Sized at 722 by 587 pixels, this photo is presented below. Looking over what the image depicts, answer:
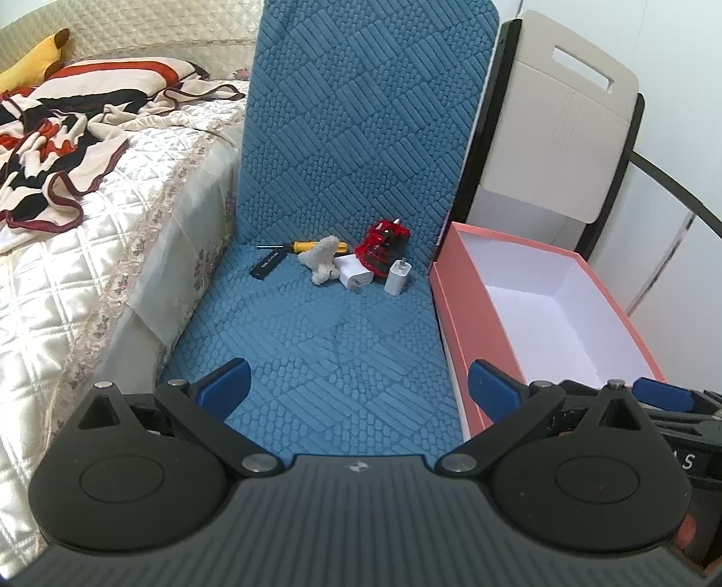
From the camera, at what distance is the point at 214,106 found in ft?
2.258

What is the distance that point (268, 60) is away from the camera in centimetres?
42.6

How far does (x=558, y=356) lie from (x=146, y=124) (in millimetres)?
927

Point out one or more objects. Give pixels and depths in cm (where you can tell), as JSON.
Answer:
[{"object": "empty pink box", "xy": [456, 325], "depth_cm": 50.3}, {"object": "fluffy white toy", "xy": [323, 267], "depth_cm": 55.0}, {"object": "blue mat", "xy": [325, 342], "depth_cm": 47.2}, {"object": "red-and-black toy", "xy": [382, 252], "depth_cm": 59.0}, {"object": "black stick", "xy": [266, 267], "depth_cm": 56.3}, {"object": "quilted bed", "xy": [59, 280]}]

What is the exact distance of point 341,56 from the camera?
1.405ft

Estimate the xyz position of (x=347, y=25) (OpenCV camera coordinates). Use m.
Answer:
(-0.023, -0.380, 0.391)

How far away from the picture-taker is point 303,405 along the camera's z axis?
0.391m

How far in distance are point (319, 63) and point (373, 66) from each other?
0.083 m

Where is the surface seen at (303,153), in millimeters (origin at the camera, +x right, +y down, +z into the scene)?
(-98, -220, 529)

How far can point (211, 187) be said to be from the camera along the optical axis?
1.608 feet

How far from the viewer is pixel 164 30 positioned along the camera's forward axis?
0.835m

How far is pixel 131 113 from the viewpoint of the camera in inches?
23.17

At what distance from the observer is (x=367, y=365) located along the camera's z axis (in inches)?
18.02

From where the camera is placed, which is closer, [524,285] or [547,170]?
[547,170]

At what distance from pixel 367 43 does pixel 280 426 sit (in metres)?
0.533

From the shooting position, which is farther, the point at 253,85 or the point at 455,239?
the point at 455,239

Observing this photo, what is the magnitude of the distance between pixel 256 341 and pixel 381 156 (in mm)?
350

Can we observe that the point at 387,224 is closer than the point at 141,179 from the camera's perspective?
No
